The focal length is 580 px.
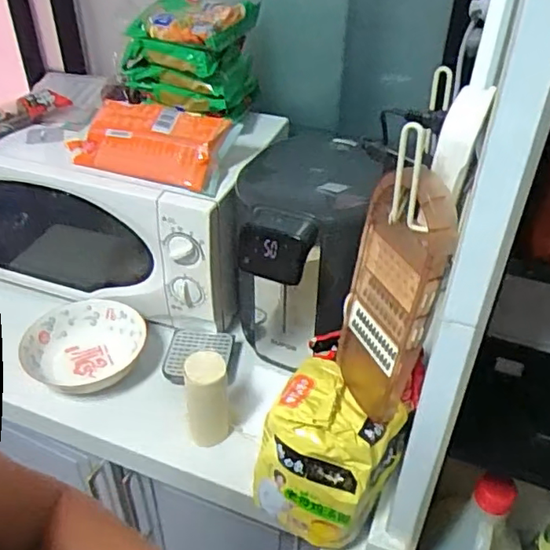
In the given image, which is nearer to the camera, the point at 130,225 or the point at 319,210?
the point at 319,210

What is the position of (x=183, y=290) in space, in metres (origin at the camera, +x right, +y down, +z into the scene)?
(-0.138, 0.023, 0.874)

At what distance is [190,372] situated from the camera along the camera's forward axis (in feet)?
2.414

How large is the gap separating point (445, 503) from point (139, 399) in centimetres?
46.9

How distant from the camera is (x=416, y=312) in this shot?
0.535 meters

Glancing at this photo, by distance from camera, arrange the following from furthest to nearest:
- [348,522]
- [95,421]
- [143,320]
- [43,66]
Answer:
[43,66], [143,320], [95,421], [348,522]

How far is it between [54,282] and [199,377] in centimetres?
41.2

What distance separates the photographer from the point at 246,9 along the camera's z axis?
0.905m

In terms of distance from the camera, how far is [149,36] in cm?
89.1

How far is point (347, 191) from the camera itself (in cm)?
81.9

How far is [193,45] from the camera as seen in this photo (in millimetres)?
872

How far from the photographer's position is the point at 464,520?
475 mm

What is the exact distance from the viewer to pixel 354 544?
2.205ft

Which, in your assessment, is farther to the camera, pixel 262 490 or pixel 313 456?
pixel 262 490

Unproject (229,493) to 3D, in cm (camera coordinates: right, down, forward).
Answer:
(-6.0, 28.3, 75.3)

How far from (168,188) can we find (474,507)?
55.4cm

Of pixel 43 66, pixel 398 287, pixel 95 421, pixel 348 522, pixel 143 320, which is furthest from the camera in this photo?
pixel 43 66

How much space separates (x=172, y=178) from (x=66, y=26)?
0.506 meters

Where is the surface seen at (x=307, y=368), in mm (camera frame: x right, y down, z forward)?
(40, 114, 712)

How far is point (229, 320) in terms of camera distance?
3.225 ft

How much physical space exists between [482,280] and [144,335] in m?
0.618

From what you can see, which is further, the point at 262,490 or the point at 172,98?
the point at 172,98

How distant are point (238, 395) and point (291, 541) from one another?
214mm
